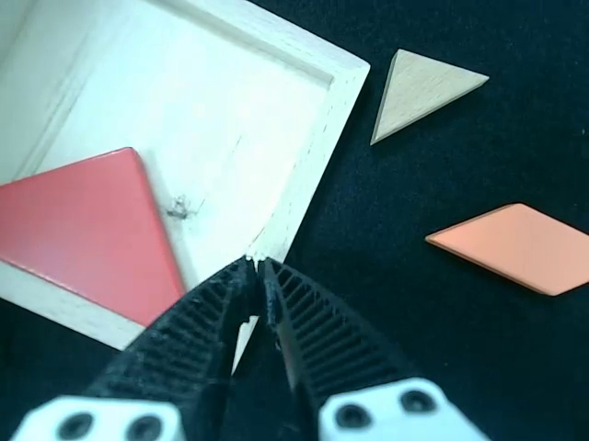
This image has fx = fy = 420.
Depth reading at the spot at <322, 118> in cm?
approximately 15.2 centimetres
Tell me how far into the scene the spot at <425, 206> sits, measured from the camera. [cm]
approximately 15.5 centimetres
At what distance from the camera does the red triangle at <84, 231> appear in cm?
approximately 14.4 centimetres
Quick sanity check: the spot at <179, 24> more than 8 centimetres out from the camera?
yes
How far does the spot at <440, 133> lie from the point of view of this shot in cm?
approximately 15.8 centimetres
